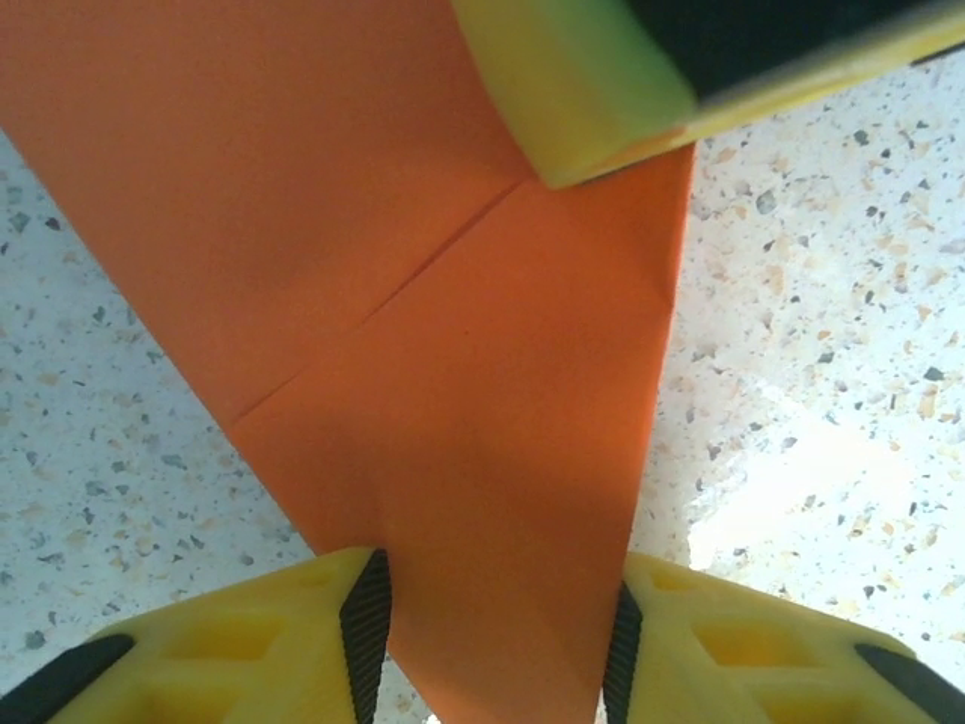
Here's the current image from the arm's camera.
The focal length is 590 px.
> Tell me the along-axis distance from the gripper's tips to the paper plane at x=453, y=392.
Something like 0.015 metres.
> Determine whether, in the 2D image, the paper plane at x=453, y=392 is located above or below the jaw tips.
In the 2D image, the paper plane at x=453, y=392 is above the jaw tips.
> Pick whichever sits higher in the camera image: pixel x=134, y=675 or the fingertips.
The fingertips are higher in the camera image.
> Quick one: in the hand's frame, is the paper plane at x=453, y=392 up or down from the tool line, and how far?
It's 0.025 metres up.
